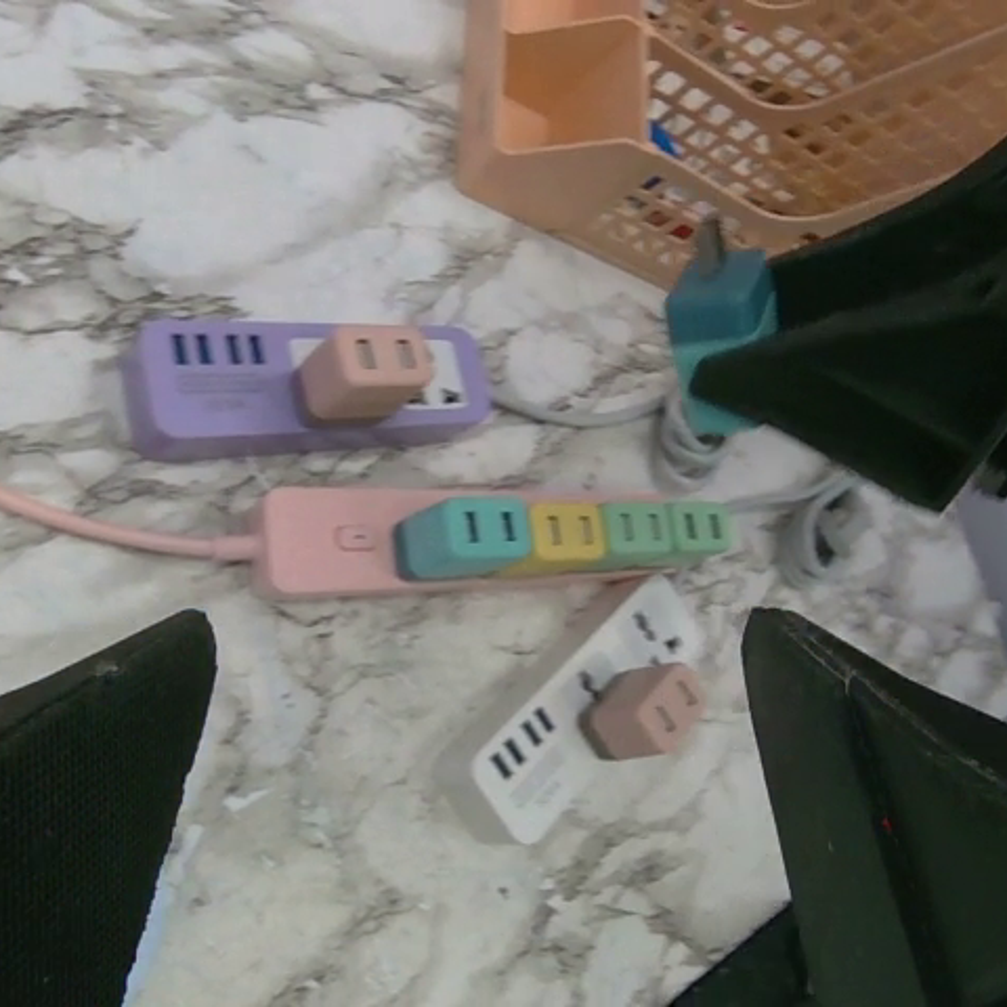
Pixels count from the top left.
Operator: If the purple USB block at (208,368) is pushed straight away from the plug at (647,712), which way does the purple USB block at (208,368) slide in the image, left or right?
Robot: Left
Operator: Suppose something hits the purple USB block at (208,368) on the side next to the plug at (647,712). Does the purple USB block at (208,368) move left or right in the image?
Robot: Left
